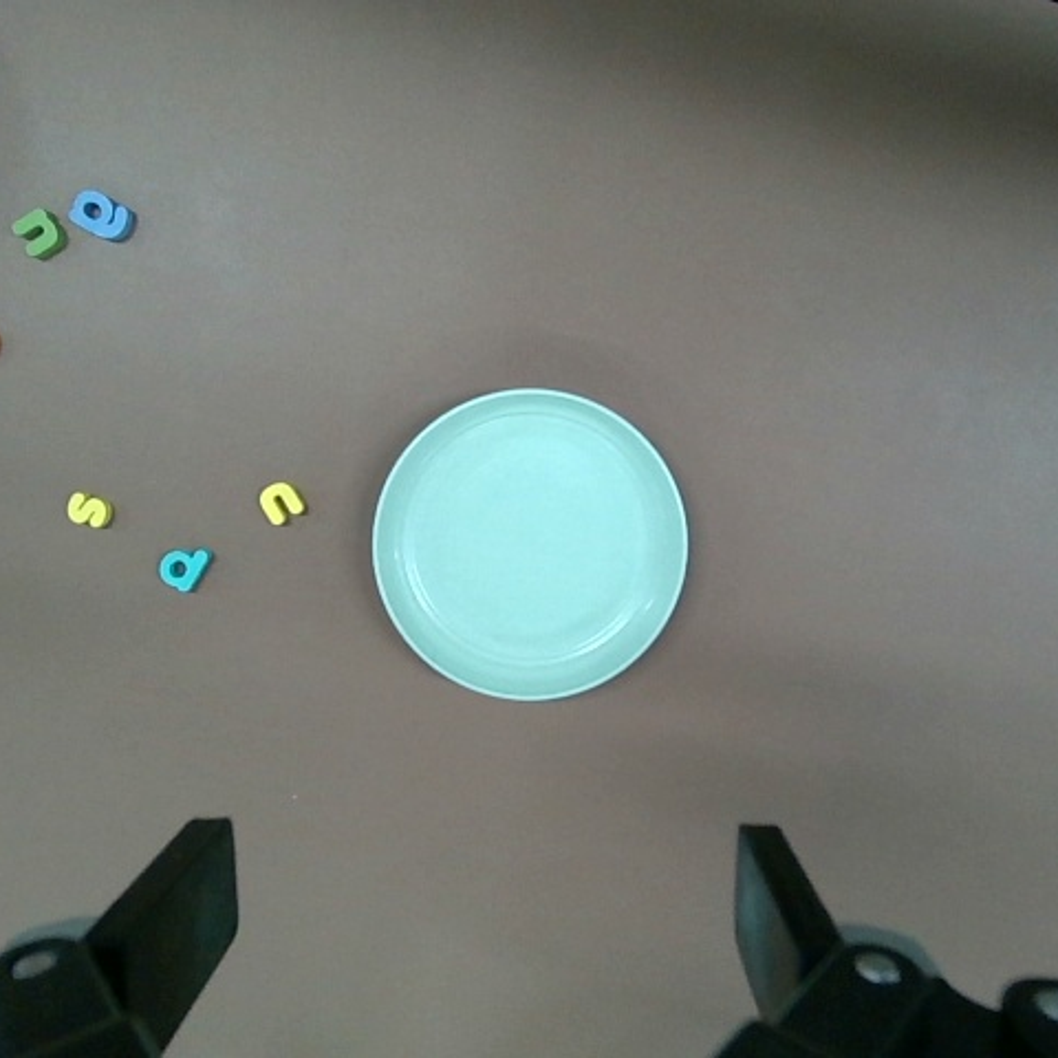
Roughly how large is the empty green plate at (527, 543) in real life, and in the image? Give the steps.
Actual size: about 20.3 cm
Edges: (419, 433), (642, 656)
Size in the image = sqrt((642 - 419)^2 + (656 - 433)^2) = 315 px
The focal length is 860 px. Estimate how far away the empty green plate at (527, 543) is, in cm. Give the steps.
Depth = focal length * actual size / size in the image = 860 * 20.3 / 315 = 55.4 cm
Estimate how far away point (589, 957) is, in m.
0.60
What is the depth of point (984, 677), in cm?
58.2
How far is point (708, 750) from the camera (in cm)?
58.5
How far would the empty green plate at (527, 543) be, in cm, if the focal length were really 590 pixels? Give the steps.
Depth = focal length * actual size / size in the image = 590 * 20.3 / 315 = 38.0 cm
